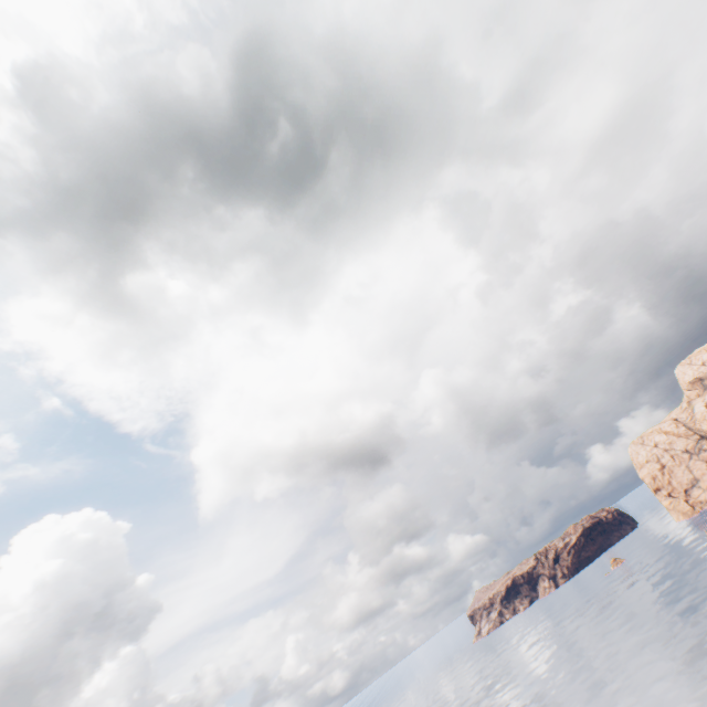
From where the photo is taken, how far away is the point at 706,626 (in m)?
55.3

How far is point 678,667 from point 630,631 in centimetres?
2591

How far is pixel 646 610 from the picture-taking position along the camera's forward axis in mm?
75750

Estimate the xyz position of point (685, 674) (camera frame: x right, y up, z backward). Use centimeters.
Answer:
(4557, -4406, -4853)

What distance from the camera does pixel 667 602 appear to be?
7244cm

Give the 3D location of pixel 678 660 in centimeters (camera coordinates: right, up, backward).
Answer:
(4826, -4547, -5244)

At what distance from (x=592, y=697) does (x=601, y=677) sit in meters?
5.95

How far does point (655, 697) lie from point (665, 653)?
11.6 m

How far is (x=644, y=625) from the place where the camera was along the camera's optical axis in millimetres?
69812

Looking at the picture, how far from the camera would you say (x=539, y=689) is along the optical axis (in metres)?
75.6

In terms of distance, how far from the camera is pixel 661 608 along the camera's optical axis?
7212cm

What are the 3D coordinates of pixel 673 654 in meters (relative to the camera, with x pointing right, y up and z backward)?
(49.42, -46.52, -54.62)

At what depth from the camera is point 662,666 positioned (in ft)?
176

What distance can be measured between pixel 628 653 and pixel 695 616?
13468 millimetres

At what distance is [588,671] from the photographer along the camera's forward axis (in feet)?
225

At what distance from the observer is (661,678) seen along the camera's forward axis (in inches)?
2016
